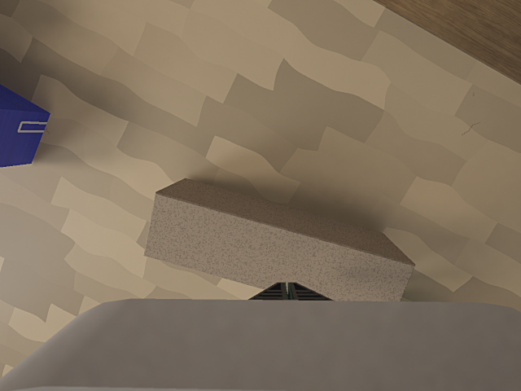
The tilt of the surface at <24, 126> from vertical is 0 degrees.
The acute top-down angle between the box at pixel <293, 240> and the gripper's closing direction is 15 degrees.
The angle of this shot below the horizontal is 77 degrees.
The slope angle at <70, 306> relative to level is 0 degrees.
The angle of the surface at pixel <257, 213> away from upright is 0 degrees.
